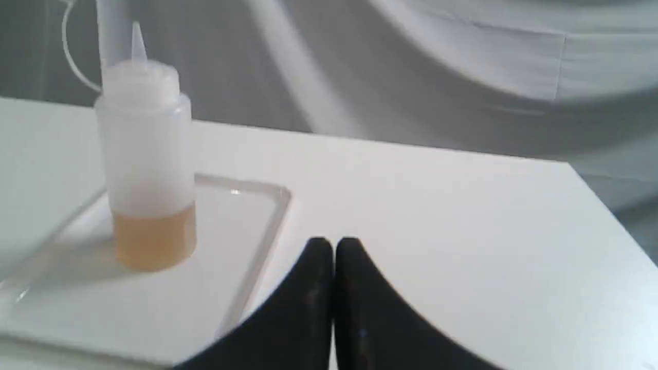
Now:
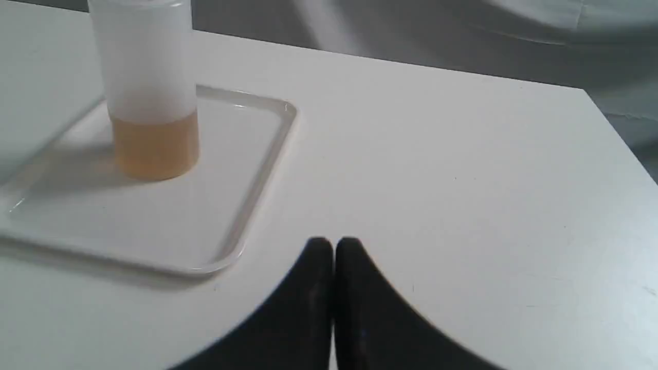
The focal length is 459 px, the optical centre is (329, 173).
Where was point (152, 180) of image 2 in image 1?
[150, 270]
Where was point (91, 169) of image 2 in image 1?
[92, 262]
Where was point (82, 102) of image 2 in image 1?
[85, 195]
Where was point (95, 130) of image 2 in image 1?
[96, 222]
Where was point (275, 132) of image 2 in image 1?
[270, 217]
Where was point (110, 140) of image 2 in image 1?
[111, 231]
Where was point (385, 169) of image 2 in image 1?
[378, 250]
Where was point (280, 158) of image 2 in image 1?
[275, 242]
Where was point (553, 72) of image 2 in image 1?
[540, 142]
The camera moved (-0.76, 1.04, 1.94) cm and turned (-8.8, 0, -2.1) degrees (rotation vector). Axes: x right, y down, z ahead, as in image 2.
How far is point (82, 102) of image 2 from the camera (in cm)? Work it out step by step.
In image 1: (85, 195)
Lens distortion: small
With the camera's turn undone = (85, 195) rotated by (8.8, 0, 2.1) degrees = (84, 115)
Parallax in y = 115 - 102 = 13 px
Pixels from centre = 115 - 173 = -58 px
Depth = (focal length * move down - pixels from centre * move ahead) / parallax = (459 * 1.04 - (-58) * 1.94) / 13 = (477.36 - (-112.52)) / 13 = 589.88 / 13 = 45.4 cm
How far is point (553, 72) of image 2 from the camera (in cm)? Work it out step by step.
In image 1: (540, 142)
Lens distortion: small
With the camera's turn undone = (540, 142) rotated by (8.8, 0, 2.1) degrees = (547, 78)
Parallax in x = 547 - 553 = -6 px, too small to triangulate
Estimated depth ~ 119.5 cm
